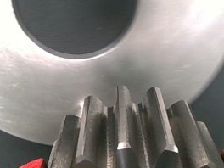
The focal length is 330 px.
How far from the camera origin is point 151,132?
8.0 centimetres

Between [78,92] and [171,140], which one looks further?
[78,92]

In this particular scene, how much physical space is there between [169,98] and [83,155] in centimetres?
8.2

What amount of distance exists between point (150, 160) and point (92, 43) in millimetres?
77

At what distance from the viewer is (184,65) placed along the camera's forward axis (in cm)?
14.2

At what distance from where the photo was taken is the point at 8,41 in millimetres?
133

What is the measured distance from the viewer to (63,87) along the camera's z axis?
142mm

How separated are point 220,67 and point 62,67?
7.2 centimetres

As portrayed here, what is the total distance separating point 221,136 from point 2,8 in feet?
0.395

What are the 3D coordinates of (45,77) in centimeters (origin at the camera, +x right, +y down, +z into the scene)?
(-2.9, -0.3, 14.0)

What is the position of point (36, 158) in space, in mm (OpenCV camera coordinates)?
(-38, 37, 163)

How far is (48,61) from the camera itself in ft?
0.450

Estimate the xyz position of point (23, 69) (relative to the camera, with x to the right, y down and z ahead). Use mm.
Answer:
(-38, -6, 138)

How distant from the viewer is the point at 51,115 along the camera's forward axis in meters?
0.147

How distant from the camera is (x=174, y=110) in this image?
0.093m

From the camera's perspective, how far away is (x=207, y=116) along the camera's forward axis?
0.526 feet

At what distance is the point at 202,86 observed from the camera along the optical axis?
14.6 cm

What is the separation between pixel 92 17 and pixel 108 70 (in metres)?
0.024
